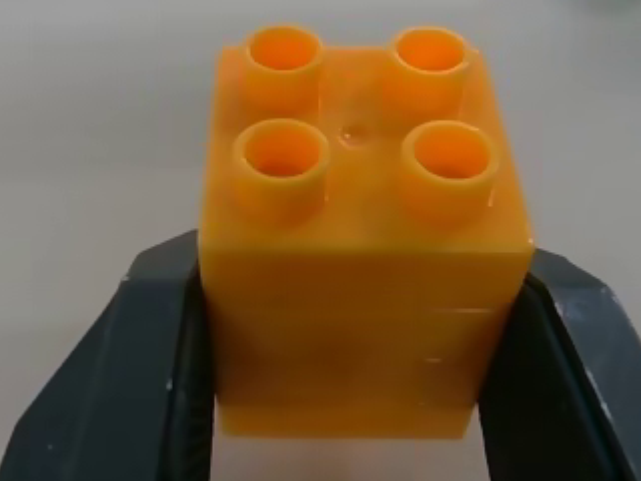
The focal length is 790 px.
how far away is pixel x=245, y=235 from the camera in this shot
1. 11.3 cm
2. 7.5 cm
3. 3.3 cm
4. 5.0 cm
2
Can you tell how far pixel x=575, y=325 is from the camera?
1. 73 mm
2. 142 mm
1
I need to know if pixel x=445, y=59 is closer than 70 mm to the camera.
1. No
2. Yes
1
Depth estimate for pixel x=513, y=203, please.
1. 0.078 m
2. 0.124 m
1
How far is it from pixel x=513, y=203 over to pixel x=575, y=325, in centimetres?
1.3 cm
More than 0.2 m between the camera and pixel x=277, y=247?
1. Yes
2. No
2
